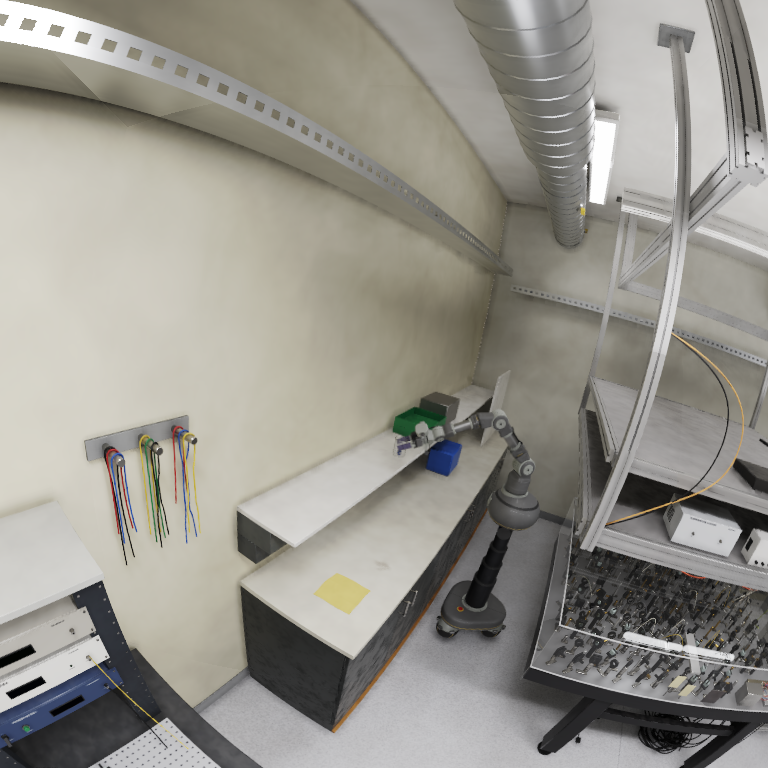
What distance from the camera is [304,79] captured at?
1.033 metres

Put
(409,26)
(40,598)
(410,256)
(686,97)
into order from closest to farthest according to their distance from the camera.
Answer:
(40,598) → (686,97) → (409,26) → (410,256)

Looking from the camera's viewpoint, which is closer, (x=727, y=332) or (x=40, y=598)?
(x=40, y=598)

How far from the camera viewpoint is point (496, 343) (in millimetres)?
4138

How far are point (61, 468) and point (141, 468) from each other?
0.270 metres

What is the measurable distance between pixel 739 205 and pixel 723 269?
1.503 metres

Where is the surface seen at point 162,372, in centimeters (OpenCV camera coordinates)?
(-64.2, -3.3, 97.5)

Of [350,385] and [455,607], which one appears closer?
[350,385]

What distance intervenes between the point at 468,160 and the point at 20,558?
10.653 ft

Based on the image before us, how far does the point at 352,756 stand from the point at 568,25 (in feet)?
10.175

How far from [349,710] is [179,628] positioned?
1.154 meters

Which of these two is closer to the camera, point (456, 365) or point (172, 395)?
point (172, 395)

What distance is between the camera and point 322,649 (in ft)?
4.321

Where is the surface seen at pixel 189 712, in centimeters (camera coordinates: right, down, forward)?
(-64.7, 109.2, 80.8)

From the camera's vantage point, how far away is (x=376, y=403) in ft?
7.464

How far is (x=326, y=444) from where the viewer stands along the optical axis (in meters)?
1.897

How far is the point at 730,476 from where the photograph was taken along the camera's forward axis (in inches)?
40.45

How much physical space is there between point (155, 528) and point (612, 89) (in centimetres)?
261.7

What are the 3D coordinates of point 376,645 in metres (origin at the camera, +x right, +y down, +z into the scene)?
(-0.037, 1.304, 1.588)

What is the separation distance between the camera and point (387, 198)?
146.8 cm

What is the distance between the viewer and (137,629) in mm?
1005

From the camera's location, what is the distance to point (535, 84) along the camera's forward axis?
0.897 meters

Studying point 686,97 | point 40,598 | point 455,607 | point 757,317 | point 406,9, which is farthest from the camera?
point 757,317
